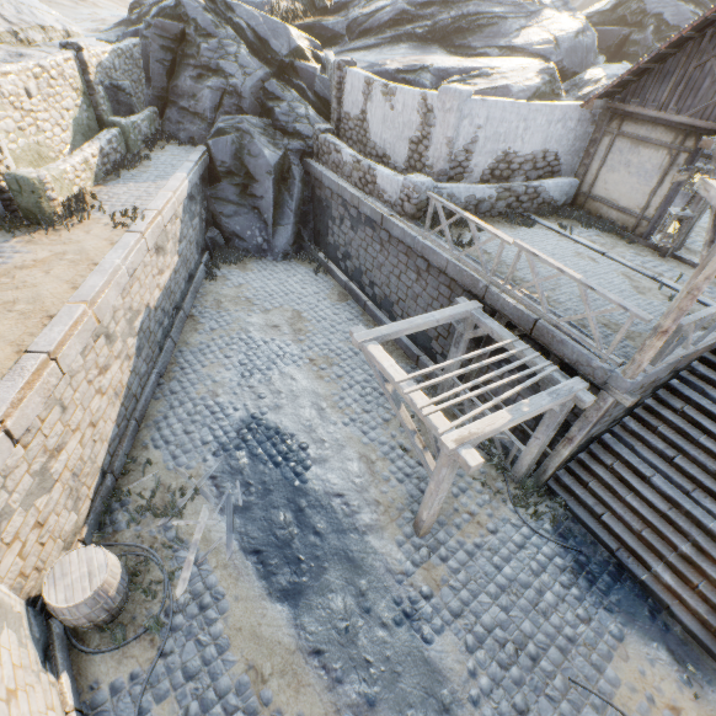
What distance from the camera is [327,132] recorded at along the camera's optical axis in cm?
1502

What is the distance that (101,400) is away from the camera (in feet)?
25.6

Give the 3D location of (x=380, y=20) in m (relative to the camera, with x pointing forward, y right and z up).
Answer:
(20.68, 1.14, 17.49)

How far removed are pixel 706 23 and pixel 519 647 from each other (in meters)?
13.5

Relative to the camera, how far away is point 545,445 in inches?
327

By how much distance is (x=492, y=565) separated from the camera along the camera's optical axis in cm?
768

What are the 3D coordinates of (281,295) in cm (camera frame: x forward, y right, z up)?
(1419, -280, 223)

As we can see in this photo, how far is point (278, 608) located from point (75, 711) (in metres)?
3.00

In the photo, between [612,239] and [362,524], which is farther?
[612,239]

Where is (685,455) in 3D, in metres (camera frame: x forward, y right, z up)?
(8.24, 6.70, -2.01)

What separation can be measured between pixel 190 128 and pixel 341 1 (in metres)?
14.0

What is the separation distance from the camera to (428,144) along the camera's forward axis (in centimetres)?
1140

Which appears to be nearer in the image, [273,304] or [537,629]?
[537,629]

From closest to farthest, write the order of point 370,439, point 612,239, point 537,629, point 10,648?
point 10,648
point 537,629
point 370,439
point 612,239

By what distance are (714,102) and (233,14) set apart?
53.8 ft

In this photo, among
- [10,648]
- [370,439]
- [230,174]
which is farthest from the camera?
[230,174]

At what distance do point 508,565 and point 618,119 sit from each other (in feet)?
40.3

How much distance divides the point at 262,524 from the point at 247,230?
1197 centimetres

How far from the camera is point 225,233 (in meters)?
16.2

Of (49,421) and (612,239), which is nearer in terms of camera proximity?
(49,421)

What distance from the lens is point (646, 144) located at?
11092 millimetres

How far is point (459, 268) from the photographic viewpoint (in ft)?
32.4

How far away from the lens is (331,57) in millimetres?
17321
